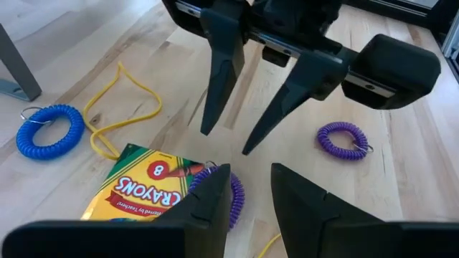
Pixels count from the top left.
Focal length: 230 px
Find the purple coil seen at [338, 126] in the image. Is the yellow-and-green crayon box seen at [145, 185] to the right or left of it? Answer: left
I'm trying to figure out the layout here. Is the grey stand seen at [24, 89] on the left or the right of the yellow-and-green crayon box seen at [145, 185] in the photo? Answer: left
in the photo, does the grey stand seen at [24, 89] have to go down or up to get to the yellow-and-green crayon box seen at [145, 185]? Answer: down
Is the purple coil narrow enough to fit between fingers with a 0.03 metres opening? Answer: No.
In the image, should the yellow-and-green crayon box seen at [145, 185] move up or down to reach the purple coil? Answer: up
